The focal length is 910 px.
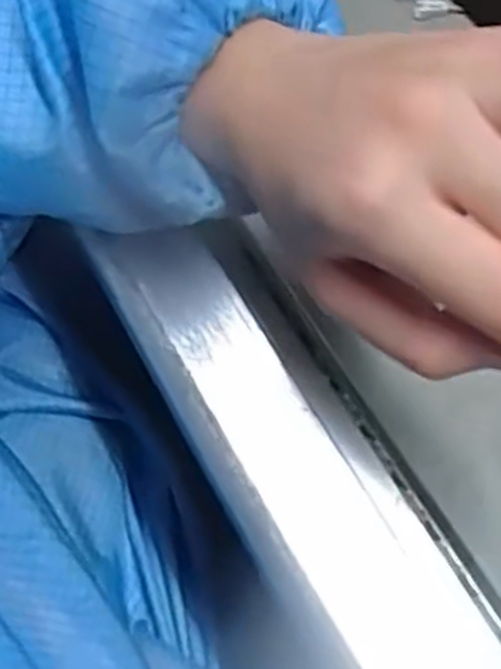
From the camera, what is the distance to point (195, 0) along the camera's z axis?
260mm

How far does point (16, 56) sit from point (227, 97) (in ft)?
0.264

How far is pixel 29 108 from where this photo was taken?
0.290m

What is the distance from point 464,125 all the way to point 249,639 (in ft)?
1.156

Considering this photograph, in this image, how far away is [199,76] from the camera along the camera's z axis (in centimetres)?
26.9

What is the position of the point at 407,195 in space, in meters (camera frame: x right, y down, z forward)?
(0.037, -0.032, 0.208)

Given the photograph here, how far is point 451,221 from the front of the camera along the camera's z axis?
0.210 meters

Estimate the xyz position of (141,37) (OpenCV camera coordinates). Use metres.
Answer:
(-0.032, -0.086, 0.254)

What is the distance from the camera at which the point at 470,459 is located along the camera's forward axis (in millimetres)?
414

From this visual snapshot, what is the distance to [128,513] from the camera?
527mm

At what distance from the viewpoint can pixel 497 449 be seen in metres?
0.418

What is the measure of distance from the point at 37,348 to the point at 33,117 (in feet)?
0.939

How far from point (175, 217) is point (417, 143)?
0.337ft

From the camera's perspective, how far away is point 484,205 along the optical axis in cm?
21.0

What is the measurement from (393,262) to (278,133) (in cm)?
5.4

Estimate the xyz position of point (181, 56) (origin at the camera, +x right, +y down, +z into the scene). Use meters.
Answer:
(-0.021, -0.082, 0.260)

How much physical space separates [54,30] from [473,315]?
0.161 m

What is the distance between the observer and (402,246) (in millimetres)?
212
